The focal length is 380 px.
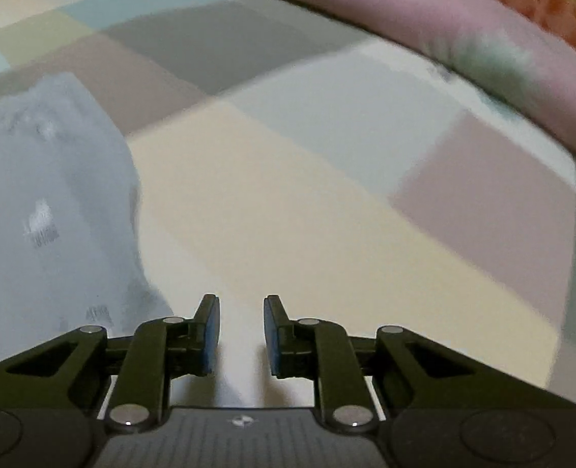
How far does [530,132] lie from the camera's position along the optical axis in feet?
1.314

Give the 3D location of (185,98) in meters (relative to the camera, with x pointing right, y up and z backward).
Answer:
(-0.088, 0.118, -0.307)

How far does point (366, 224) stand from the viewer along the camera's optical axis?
9.80 inches

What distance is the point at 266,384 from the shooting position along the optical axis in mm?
172

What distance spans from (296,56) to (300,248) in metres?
0.269

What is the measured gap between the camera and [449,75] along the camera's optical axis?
44.9cm

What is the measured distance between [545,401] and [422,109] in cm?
36.4

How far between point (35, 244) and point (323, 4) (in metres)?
0.534

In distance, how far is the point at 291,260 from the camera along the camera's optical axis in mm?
220

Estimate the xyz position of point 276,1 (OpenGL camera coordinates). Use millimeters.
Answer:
(-11, 382, -542)

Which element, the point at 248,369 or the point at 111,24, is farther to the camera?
the point at 111,24

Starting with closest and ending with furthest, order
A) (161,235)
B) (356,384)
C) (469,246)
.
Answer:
(356,384), (161,235), (469,246)

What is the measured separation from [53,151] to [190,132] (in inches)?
4.26

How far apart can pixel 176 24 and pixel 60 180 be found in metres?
0.308

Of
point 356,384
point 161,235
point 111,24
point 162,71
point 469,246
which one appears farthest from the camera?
point 111,24

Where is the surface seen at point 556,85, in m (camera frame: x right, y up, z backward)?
(0.363, 0.187, -0.382)

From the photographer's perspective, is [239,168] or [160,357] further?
[239,168]

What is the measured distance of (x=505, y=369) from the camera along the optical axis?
193 mm

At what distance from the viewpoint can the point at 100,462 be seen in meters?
0.042

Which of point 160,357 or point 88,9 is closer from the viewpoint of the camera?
point 160,357

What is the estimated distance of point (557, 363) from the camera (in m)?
0.198

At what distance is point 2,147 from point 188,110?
162mm

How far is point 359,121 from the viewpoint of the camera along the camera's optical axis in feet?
1.073
